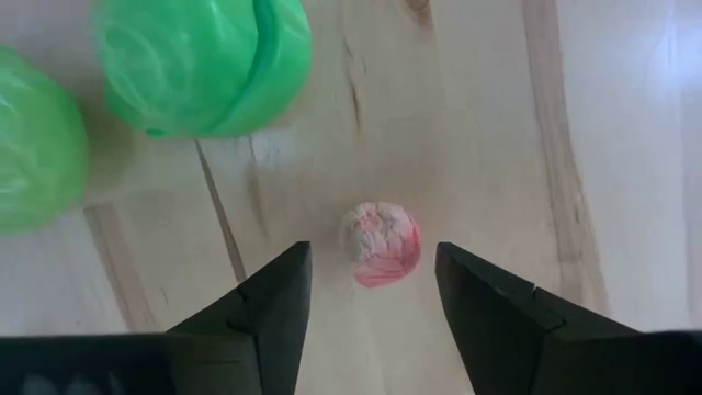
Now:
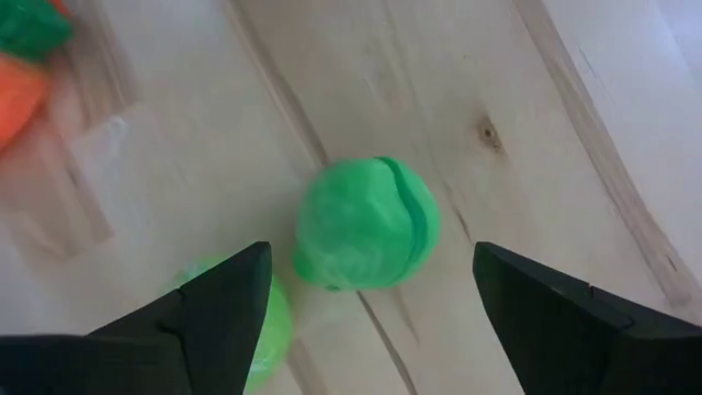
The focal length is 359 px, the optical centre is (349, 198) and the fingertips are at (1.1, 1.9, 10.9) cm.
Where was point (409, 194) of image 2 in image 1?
[266, 2]
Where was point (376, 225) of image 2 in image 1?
[204, 26]
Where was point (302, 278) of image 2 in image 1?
[116, 115]
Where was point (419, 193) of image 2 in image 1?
[282, 5]
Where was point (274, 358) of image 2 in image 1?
[24, 195]
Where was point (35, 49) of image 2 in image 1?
out of view
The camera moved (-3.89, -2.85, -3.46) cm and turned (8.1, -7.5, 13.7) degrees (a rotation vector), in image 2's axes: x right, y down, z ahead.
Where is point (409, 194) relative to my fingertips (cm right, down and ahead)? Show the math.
In image 1: (266, 2)
Lens distortion: small
Without the rotation = (266, 2) rotated by (-8.1, 7.5, -13.7) degrees = (283, 85)
Parallax in x = 283 - 409 = -126 px
Pixels from centre = 283 - 349 = -66 px
Depth = (focal length * move right - pixels from centre * move ahead) / parallax = (359 * (-3.89) - (-66) * (-3.46)) / (-126) = (-1396.51 - 228.36) / (-126) = -1624.87 / (-126) = 12.9 cm
Right of the camera = (x - centre x) * depth / focal length = (409 - 349) * 12.9 / 359 = 2.2 cm
Down from the camera = (y - centre y) * depth / focal length = (194 - 198) * 12.9 / 359 = -0.1 cm
Offset = (right, down, depth) - fingertips = (2.2, -0.1, 12.9) - (1.1, 1.9, 10.9) = (1.1, -2.0, 2.0) cm
Between the fingers? no
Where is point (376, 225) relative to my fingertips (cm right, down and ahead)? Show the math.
In image 1: (204, 26)
Lens distortion: small
Without the rotation = (204, 26) rotated by (-8.1, 7.5, -13.7) degrees = (234, 120)
Parallax in x = 234 - 376 = -142 px
Pixels from centre = 234 - 349 = -115 px
Depth = (focal length * move right - pixels from centre * move ahead) / parallax = (359 * (-3.89) - (-115) * (-3.46)) / (-142) = (-1396.51 - 397.9) / (-142) = -1794.41 / (-142) = 12.6 cm
Right of the camera = (x - centre x) * depth / focal length = (376 - 349) * 12.6 / 359 = 0.9 cm
Down from the camera = (y - centre y) * depth / focal length = (225 - 198) * 12.6 / 359 = 0.9 cm
Offset = (right, down, depth) - fingertips = (0.9, 0.9, 12.6) - (1.1, 1.9, 10.9) = (-0.2, -1.0, 1.7) cm
Between the fingers? no
